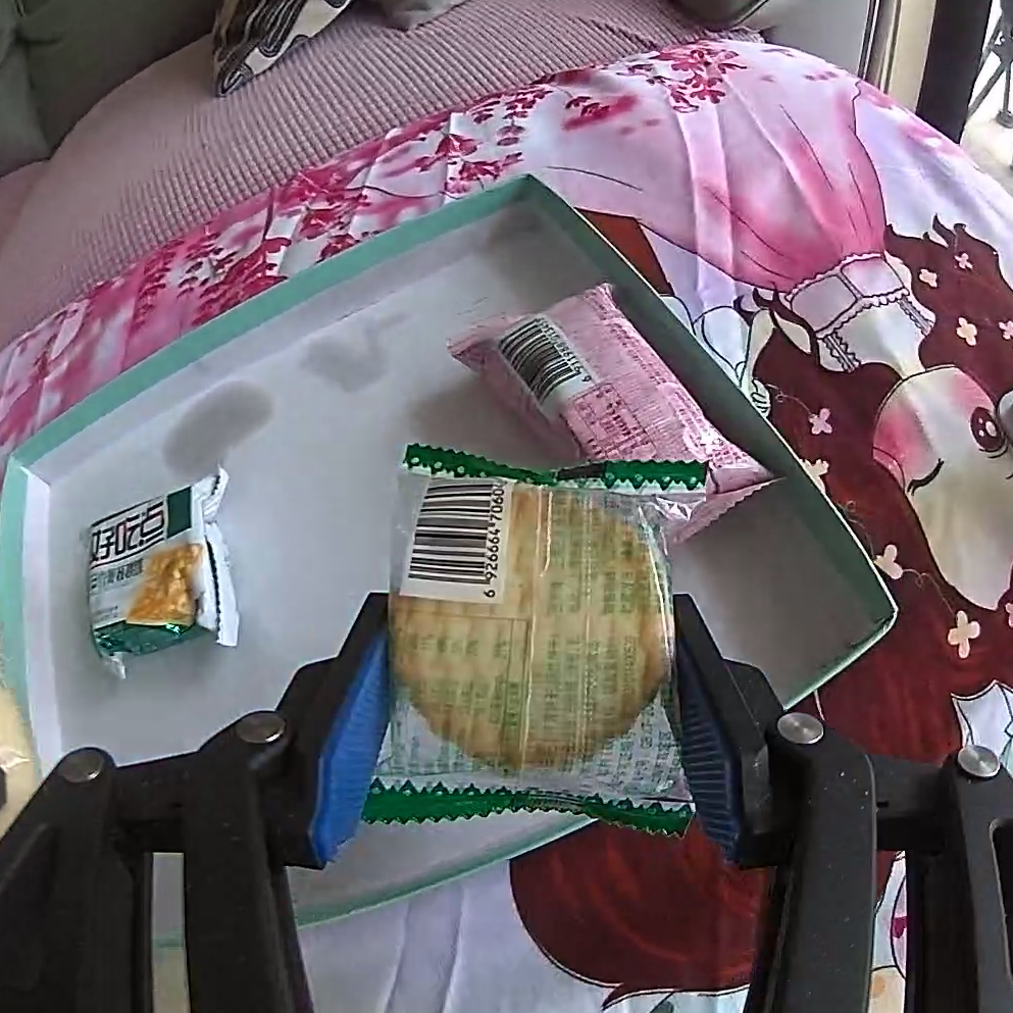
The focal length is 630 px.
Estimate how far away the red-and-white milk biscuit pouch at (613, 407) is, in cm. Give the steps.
Physical span ≈ 4.3 cm
Edges: (559, 454), (664, 365)
Apparent span = √((664 - 559)² + (454 - 365)²) = 138 px
Depth = focal length · physical span / apparent span = 630 · 4.3 / 138 = 19.6 cm
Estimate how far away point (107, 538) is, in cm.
20.0
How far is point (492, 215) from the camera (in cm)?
27.2
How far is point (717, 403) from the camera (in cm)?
19.2
